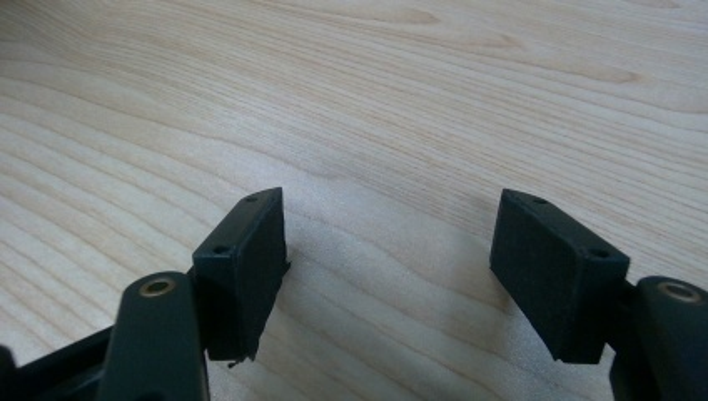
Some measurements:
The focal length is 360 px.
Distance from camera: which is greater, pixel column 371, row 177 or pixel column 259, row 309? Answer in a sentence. I'd go with pixel column 371, row 177.
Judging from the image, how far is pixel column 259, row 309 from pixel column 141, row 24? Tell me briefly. Around 15.9 centimetres.
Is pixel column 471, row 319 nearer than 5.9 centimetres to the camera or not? No.
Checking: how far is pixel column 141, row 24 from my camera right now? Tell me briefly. Depth: 16.6 centimetres.
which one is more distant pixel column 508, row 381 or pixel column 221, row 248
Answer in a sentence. Pixel column 508, row 381 sits farther back.
